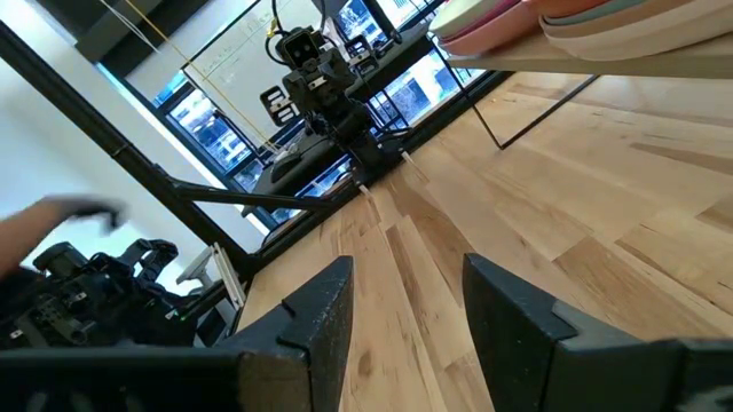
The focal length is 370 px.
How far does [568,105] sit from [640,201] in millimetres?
240

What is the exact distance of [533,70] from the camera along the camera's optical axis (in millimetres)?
284

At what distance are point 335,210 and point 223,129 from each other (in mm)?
2692

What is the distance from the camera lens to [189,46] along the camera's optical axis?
286.0cm

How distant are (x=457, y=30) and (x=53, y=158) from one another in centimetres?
241.1

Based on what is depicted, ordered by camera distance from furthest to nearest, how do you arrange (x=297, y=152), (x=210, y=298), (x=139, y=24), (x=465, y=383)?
(x=139, y=24), (x=297, y=152), (x=210, y=298), (x=465, y=383)

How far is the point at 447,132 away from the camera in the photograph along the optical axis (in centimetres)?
71.7

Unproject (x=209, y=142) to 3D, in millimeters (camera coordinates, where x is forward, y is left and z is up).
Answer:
(3136, 1390, 551)

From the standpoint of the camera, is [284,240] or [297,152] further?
[297,152]

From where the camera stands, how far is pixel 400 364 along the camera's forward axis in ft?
1.106

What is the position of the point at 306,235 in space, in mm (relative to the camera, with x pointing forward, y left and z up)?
(787, 141, -59)

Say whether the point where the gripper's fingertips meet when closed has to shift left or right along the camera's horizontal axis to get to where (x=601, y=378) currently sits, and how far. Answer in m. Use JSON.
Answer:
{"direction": "right", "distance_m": 0.021}

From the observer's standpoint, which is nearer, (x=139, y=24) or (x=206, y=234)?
(x=206, y=234)

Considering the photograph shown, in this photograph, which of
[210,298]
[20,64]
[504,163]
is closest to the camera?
[504,163]

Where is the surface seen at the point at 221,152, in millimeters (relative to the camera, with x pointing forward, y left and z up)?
(3179, 1299, 469)

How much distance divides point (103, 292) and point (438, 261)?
672 mm

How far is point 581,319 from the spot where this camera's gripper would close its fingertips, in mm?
50

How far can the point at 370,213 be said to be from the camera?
0.654 m

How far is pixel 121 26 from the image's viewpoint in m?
2.705

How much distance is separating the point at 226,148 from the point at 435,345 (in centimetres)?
319.4

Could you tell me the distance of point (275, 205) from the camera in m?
0.767

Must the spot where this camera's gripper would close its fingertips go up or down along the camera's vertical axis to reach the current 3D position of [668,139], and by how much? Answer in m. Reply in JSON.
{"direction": "up", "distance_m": 0.081}

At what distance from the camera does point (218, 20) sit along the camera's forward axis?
2813 millimetres

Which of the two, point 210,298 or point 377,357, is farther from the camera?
point 210,298

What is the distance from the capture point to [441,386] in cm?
29.1

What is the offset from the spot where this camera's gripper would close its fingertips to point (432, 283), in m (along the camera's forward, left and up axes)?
(0.289, -0.053, -0.063)

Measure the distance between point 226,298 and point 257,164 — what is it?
8.556 feet
